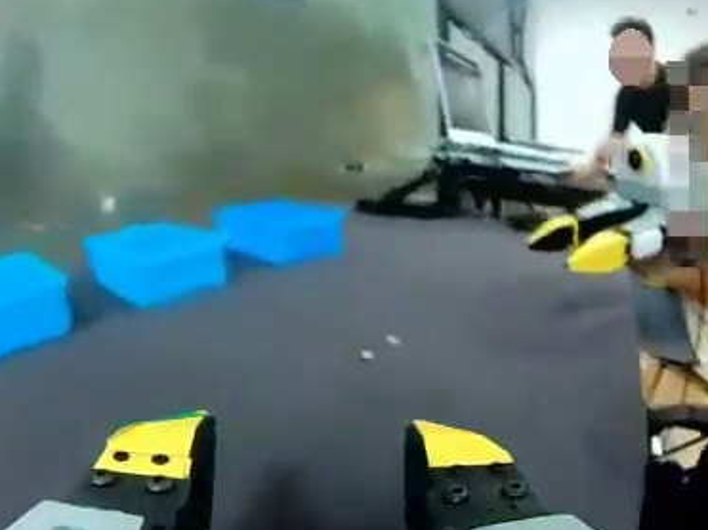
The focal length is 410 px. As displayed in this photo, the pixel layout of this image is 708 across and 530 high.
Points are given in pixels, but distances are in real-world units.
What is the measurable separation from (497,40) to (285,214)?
77.3cm

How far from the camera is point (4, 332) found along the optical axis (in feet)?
0.761

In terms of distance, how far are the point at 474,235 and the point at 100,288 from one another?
1.871ft

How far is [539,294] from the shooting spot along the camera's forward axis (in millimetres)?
407

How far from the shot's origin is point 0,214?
413mm

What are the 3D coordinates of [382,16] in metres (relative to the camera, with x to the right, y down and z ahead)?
(0.102, -0.751, 1.062)

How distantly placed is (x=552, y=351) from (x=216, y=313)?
0.293 meters

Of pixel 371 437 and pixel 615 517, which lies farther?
pixel 371 437

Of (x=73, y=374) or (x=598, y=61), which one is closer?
(x=73, y=374)

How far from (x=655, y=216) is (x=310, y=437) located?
0.351 metres

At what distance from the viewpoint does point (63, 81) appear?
446 millimetres

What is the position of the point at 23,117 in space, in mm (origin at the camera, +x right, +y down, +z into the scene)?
(-469, -212, 409)

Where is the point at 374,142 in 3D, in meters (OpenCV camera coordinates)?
(0.065, -0.359, 1.148)

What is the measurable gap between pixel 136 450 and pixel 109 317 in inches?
12.42

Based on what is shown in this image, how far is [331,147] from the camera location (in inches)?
39.14

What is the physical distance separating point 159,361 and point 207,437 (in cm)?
20.2

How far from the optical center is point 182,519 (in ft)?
0.194

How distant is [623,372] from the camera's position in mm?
250

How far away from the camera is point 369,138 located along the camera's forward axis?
1.124m

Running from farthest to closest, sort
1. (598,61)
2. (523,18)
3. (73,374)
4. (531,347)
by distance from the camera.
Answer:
(598,61)
(523,18)
(531,347)
(73,374)

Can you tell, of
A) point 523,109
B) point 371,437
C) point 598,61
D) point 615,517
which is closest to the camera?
point 615,517

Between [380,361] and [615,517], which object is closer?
[615,517]

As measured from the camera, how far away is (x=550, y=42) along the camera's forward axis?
7.286 ft
